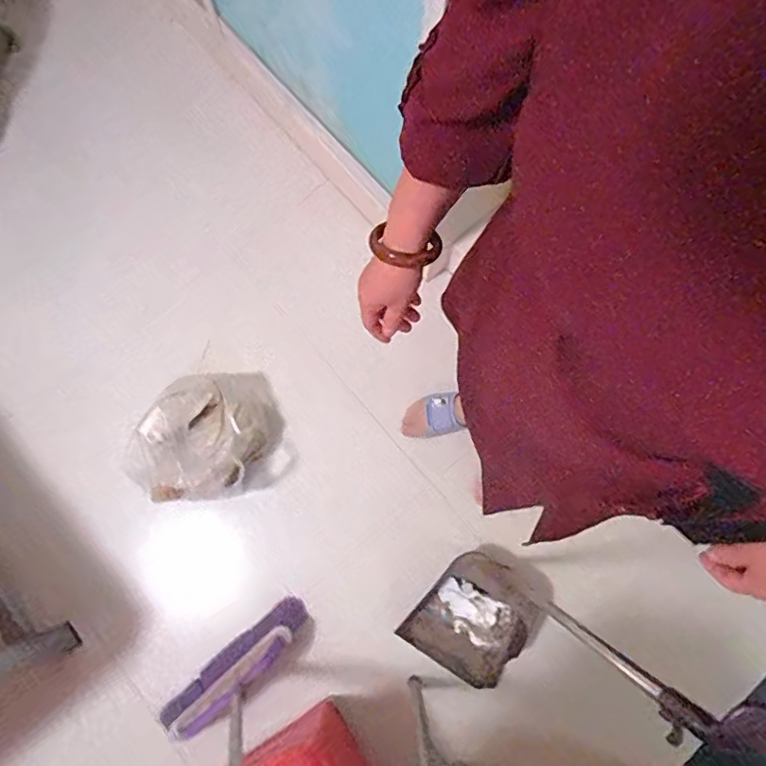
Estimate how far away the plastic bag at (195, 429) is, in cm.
121.7
